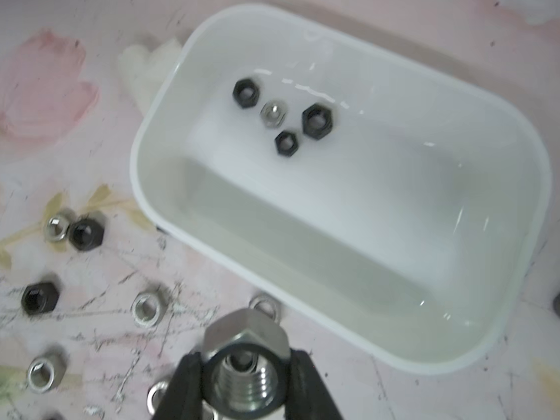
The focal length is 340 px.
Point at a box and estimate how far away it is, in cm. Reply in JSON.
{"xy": [336, 208], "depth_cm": 26.9}
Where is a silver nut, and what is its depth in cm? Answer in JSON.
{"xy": [245, 332], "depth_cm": 9.1}
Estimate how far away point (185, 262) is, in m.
0.277
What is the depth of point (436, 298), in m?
0.247
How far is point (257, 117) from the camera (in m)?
0.292
